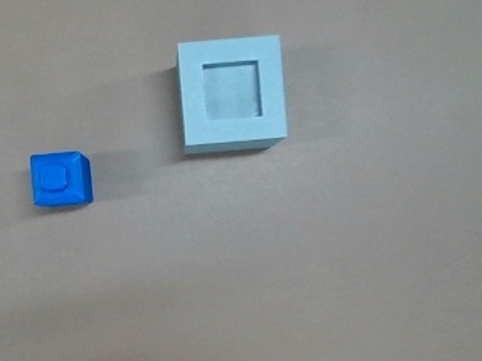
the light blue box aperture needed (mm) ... 90
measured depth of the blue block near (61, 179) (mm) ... 515
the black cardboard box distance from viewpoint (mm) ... black cardboard box not found
